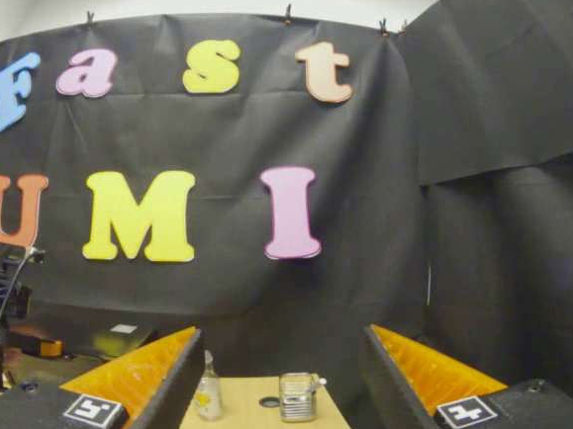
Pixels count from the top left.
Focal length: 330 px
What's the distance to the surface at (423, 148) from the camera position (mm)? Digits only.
905
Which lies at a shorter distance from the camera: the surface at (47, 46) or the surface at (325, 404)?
surface at (325, 404)
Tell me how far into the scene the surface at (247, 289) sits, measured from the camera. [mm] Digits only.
863
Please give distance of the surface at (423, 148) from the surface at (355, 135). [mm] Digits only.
217
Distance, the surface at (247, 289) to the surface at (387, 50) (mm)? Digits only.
1053
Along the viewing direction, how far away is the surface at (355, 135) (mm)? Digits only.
936
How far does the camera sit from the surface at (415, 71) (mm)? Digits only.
919
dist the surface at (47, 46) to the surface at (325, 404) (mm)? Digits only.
1525
